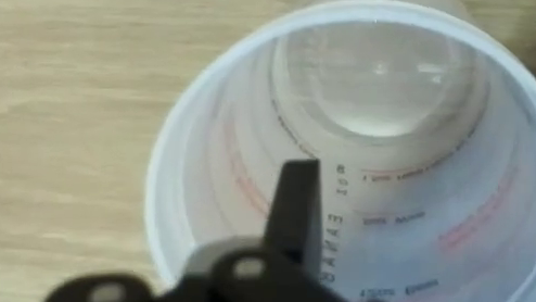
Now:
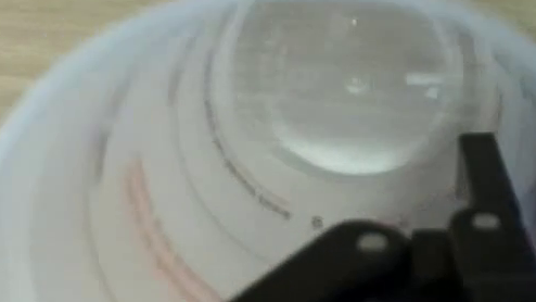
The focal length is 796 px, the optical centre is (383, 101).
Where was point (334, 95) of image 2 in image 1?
[346, 95]
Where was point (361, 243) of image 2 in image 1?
on the gripper
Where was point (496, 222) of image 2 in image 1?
on the gripper
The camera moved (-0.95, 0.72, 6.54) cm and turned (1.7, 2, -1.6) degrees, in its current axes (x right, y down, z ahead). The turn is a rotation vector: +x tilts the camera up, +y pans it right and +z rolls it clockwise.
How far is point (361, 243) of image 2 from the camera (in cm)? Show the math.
In image 1: it moves with the camera, so can't triangulate
Depth ≈ 11.9 cm
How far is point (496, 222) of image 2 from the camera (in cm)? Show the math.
In image 1: it moves with the camera, so can't triangulate
Depth ≈ 12.8 cm
